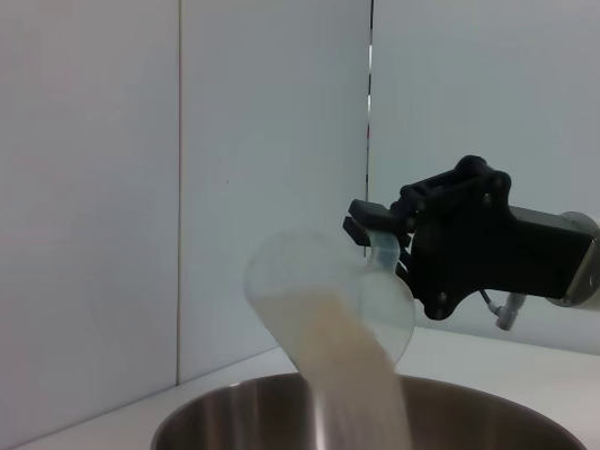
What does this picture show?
It shows a black robot gripper tipping a clear container over a large metal vessel in front of white panels.

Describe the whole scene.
A black robotic gripper on the right holds a clear container by its handle above a large, shiny metal pot or bowl. A blurry, pale stream or shape extends from the container down toward the pot. Plain white panels and a white surface fill the background.

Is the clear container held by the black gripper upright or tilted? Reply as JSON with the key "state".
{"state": "tilted"}

Say the depth of the bowl near 481,435. Reply in plain English.
42.5 centimetres.

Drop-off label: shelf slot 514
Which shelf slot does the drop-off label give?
Shelf slot 514

